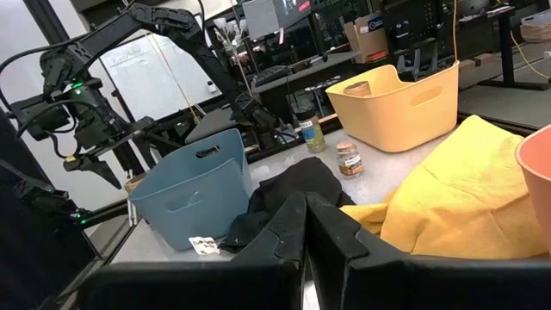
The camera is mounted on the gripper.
Along the gripper's pointing direction, the blue bin at [190, 197] lies ahead of the fingertips by 31.8 cm.
To line the gripper up with the small jar at [349, 159], it needs to move 10.8 cm right.
Relative to where the gripper currently aims, the yellow cloth at [456, 213] lies 15.6 cm right and 8.9 cm down.
The gap from the gripper tips to the black cloth at [306, 176] is around 34.6 cm.
